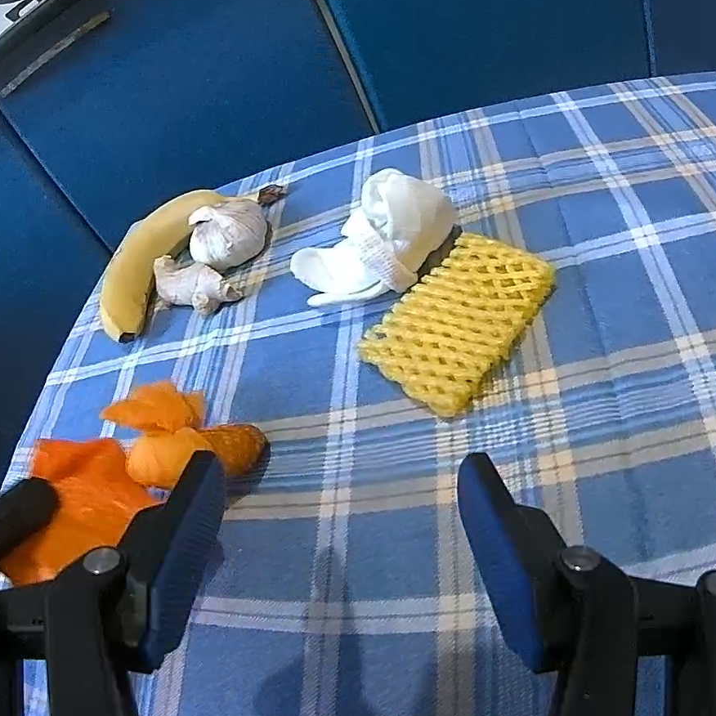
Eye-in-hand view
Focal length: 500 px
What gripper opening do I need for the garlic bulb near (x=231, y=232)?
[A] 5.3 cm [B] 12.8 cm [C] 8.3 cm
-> A
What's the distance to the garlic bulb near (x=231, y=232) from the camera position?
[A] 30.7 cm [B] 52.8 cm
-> A
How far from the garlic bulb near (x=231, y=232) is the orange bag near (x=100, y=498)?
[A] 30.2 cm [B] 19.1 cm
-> B
